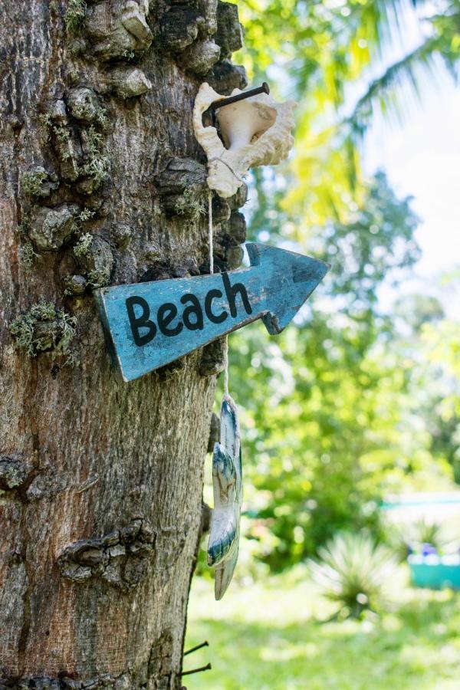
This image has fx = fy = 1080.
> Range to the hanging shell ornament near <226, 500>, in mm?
approximately 1064 mm
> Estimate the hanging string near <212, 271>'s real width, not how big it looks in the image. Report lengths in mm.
approximately 3 mm
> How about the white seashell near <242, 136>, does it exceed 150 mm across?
no
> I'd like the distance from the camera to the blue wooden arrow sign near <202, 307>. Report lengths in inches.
approximately 41.6 in
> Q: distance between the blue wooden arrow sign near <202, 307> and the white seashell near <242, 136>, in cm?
approximately 20.5 cm
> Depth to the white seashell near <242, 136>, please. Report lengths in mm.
approximately 1136 mm
